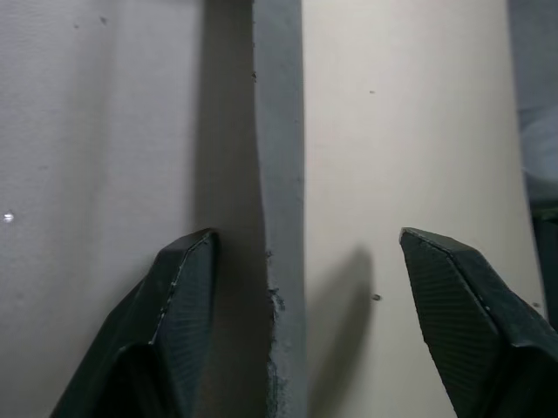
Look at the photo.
Seen from the camera, of the spot at pixel <275, 270> and the spot at pixel <422, 55> the further one is the spot at pixel <422, 55>.
Checking the spot at pixel <50, 85> against the spot at pixel <482, 259>, the one with less depth is the spot at pixel <482, 259>.
The actual distance between the spot at pixel <482, 259> and the spot at pixel <422, 55> is close to 10 cm.
The distance between the lens and the spot at pixel <151, 197> is 10 cm.
The image puts the spot at pixel <333, 293> at a depth of 11 cm.
